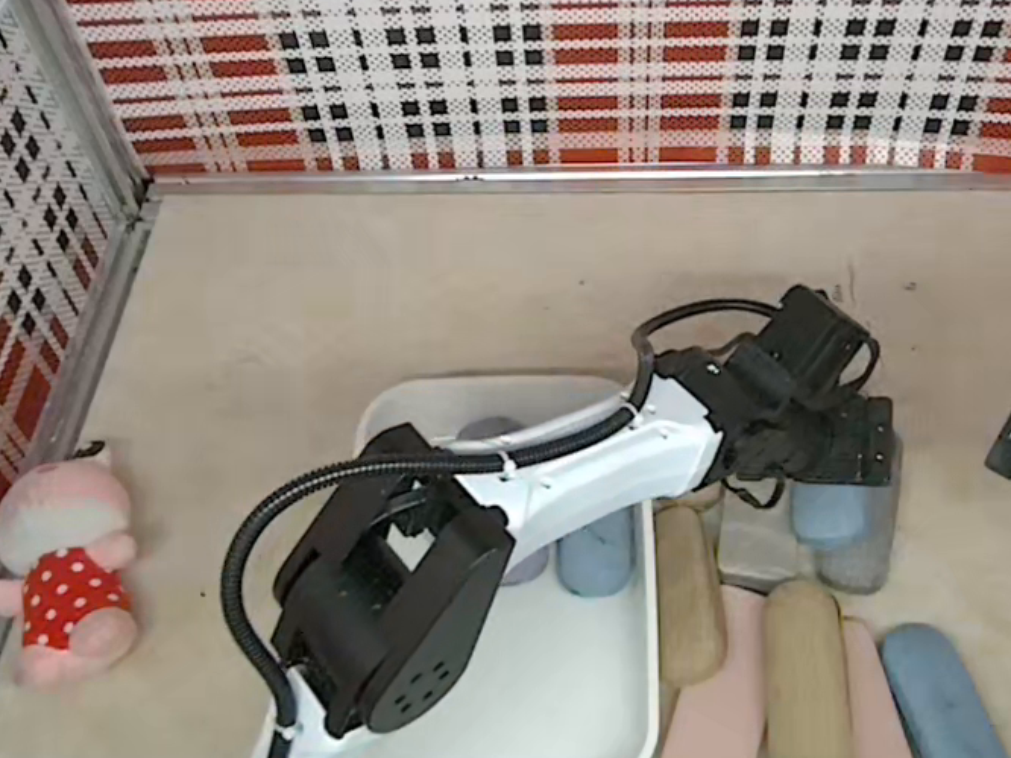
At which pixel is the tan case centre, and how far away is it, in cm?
(806, 644), 83.0 cm
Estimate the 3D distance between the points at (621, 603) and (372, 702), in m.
0.415
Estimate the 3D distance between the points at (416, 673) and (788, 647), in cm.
38.6
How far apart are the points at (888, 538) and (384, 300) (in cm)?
54.0
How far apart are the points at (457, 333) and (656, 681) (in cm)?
43.2
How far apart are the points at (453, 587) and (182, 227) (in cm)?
83.3
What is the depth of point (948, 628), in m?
0.913
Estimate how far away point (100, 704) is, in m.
0.878
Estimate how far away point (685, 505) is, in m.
0.952
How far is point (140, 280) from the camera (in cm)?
116.9
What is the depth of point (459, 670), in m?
0.551
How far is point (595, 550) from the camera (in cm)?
92.5
